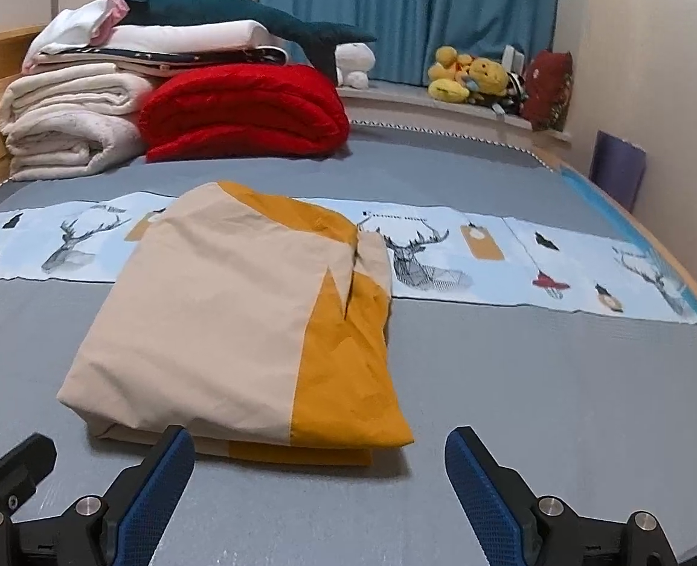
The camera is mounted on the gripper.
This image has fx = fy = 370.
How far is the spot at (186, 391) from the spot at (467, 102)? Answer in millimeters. Around 1472 mm, point to point.
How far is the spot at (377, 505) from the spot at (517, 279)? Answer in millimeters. Around 429 mm, point to point.
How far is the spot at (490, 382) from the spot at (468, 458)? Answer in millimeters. Around 303 mm, point to point.
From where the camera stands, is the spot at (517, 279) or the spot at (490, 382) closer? The spot at (490, 382), it seems.
